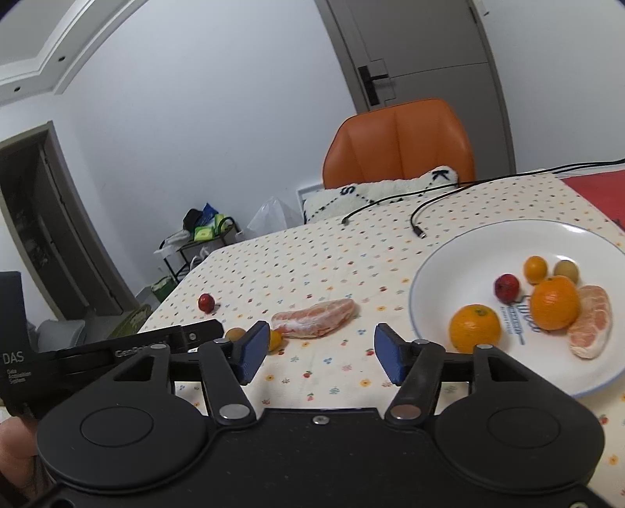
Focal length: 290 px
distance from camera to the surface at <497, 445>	0.040 m
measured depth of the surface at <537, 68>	0.781 m
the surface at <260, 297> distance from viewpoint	0.372 m
